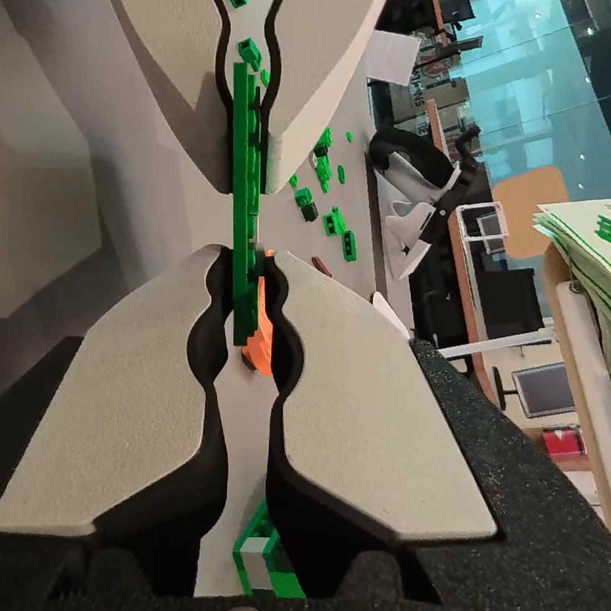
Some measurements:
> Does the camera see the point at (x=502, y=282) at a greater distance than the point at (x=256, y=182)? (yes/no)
Yes
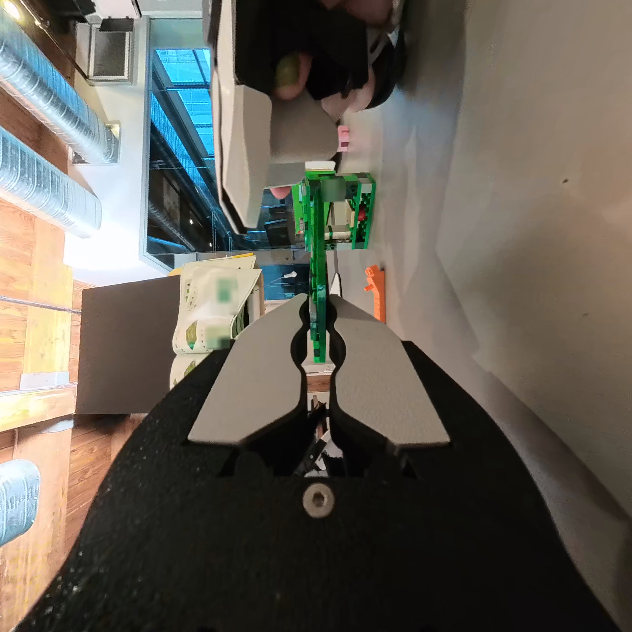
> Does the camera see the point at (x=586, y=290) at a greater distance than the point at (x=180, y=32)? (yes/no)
No
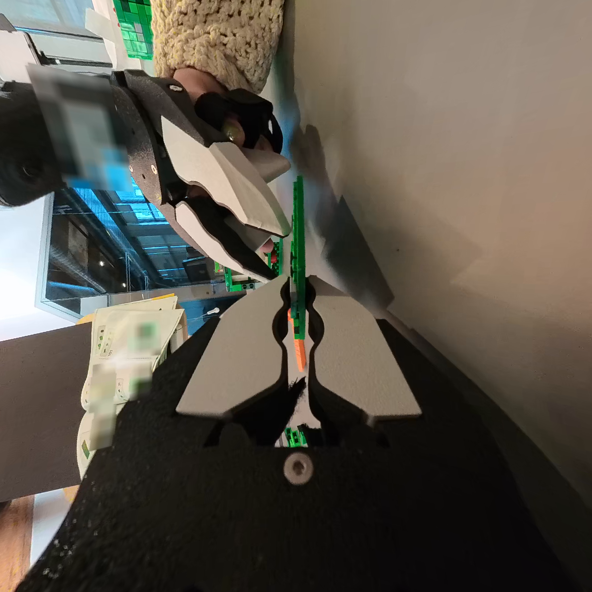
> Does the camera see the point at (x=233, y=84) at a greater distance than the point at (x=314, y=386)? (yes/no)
Yes
